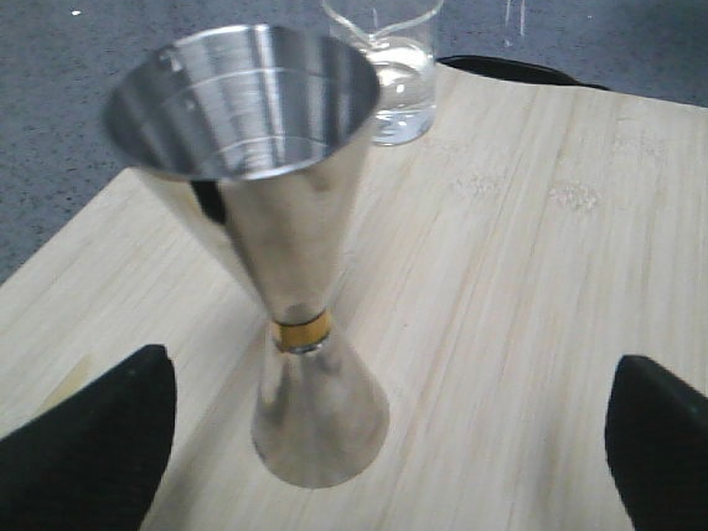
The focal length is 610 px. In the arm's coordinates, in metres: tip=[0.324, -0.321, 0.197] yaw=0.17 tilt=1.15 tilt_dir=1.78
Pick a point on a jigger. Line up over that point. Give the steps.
Jigger: pixel (267, 246)
Where the gripper would land: (406, 523)
Offset right in the picture ~ -0.021 m
Offset up in the picture ~ 0.013 m
Picture right, in the arm's axes = (cos(yaw), sin(yaw)) = (cos(0.17), sin(0.17)) = (0.986, 0.169)
Picture up, in the arm's axes = (-sin(yaw), cos(yaw)) = (-0.169, 0.986)
Move = offset right * picture right + offset up * picture up = -0.021 * (0.986, 0.169) + 0.013 * (-0.169, 0.986) = (-0.023, 0.009) m
Target = tip + move = (0.324, -0.321) + (-0.023, 0.009) = (0.301, -0.312) m
Length of the move = sqrt((-0.023)**2 + 0.009**2) = 0.025 m
Lined up already (within 0.02 m)? 0.025 >= 0.02, so no
